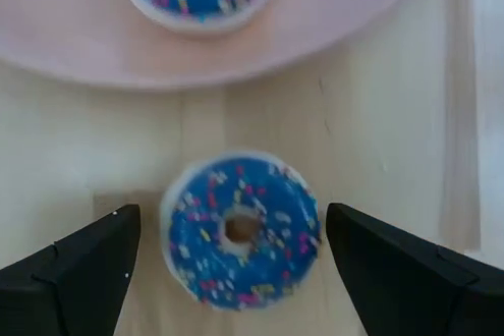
Q: If the camera pans left, does the pink plate @ (x=62, y=25) leave the frame later or earlier than whatever is at the centre right now?
A: later
Q: Is less or more of the pink plate @ (x=62, y=25) found on the photo's right half than on its left half?
A: less
